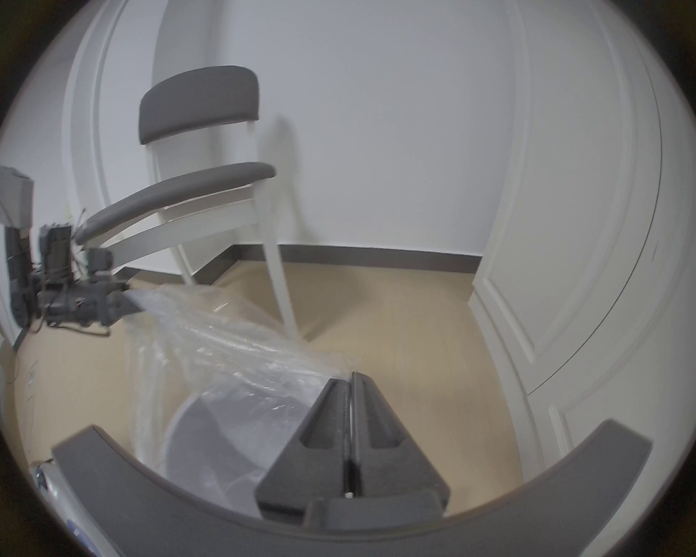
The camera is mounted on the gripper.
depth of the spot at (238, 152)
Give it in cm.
59.5
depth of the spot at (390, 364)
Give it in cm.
44.4
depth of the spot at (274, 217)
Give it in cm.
74.8
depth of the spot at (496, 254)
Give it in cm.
43.1
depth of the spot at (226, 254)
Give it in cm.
80.8
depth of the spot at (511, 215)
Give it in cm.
35.4
